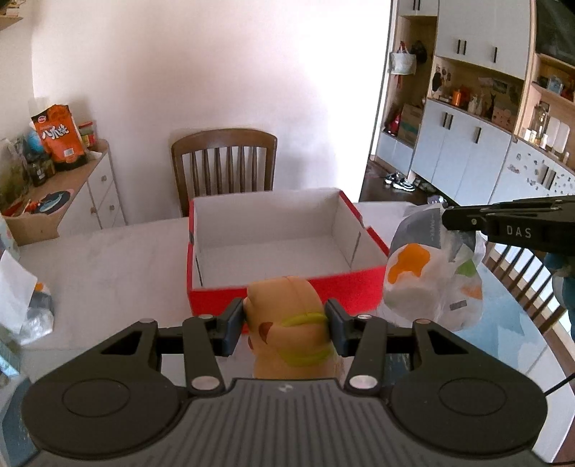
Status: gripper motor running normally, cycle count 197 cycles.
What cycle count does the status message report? The status message reports 197 cycles.
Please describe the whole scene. A bright room has a pale table with a red and white box on it, and a dark wooden chair stands behind. Black gripper parts are at the bottom and right, near an orange-brown item and a pale packet. White cupboards, shelves and a wooden counter are around the sides.
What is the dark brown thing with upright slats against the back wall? A wooden chair
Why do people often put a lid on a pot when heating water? A lid keeps the heat in, so the water boils faster.
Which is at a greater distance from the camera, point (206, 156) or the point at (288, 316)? Point (206, 156)
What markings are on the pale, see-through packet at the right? It has orange patches on its pale surface.
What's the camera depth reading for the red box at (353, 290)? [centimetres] 35.2cm
